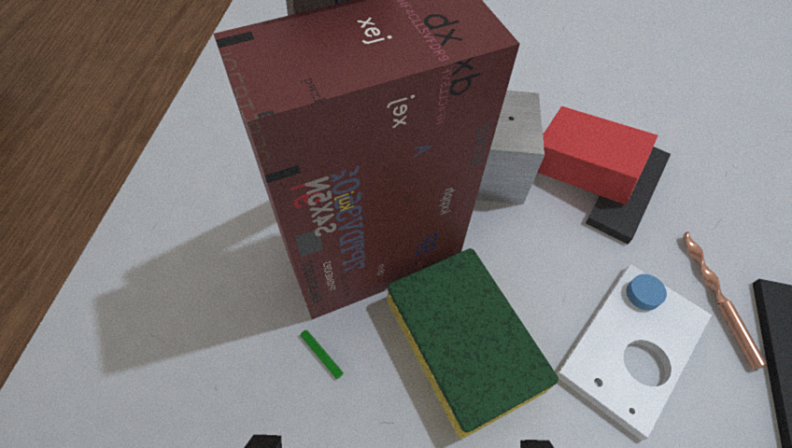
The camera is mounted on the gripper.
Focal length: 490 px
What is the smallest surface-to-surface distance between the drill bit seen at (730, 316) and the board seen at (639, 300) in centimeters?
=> 1.2
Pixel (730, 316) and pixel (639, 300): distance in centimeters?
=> 7.2
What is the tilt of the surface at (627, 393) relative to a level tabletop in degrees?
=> 0
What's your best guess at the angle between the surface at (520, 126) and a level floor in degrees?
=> 0
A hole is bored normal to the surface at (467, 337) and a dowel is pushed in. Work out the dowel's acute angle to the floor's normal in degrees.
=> 0
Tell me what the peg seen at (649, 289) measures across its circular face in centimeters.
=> 2.6
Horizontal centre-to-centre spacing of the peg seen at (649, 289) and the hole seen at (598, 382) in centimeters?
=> 8.2
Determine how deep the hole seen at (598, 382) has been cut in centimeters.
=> 0.4
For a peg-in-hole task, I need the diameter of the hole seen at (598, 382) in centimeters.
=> 0.6
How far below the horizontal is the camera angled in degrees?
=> 58
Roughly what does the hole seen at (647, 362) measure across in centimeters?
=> 3.3
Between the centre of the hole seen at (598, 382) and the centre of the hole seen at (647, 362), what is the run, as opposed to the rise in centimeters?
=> 4.0
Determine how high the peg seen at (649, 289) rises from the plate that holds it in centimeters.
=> 0.9
